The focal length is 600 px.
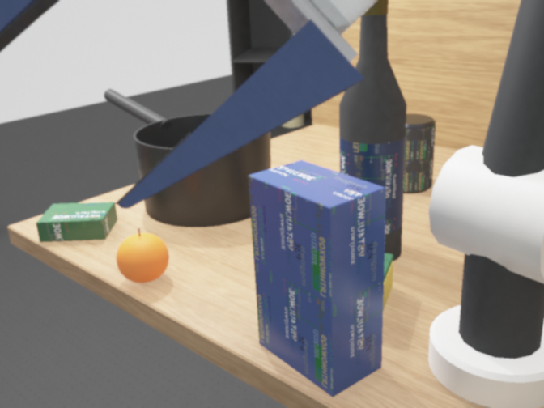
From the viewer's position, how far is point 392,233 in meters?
0.708

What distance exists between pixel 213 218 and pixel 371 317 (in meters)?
0.381

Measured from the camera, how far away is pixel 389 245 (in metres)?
0.712

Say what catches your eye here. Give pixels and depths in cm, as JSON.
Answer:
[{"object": "box", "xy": [319, 271], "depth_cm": 47.1}, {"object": "bottle", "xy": [376, 123], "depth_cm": 65.2}]

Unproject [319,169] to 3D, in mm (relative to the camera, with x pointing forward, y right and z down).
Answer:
(521, 41, -30)

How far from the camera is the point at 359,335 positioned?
50.4 cm

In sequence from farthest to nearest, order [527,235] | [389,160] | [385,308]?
[389,160] → [385,308] → [527,235]

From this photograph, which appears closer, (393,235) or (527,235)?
(527,235)

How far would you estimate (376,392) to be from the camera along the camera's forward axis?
508 millimetres

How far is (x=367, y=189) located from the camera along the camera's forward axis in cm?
47.2

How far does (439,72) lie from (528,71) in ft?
2.282

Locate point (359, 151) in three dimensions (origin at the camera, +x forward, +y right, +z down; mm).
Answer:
(670, 97, -58)

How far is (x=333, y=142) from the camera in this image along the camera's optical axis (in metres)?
1.204

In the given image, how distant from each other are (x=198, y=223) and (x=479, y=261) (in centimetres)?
45.8

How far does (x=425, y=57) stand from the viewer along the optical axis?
111.2 cm

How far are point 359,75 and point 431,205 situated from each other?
272 millimetres

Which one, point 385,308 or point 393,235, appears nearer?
point 385,308

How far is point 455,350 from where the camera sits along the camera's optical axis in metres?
0.498
